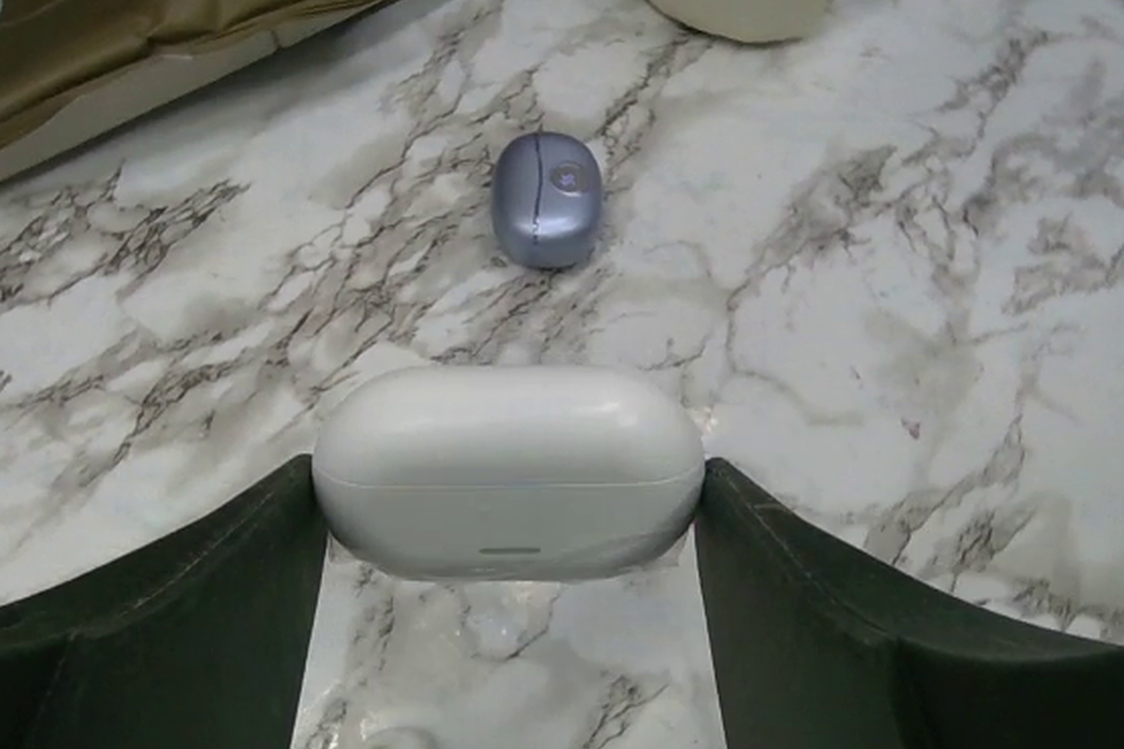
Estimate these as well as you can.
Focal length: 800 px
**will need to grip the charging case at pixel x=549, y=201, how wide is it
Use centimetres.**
~4.6 cm

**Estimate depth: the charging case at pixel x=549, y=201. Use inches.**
~12.7 in

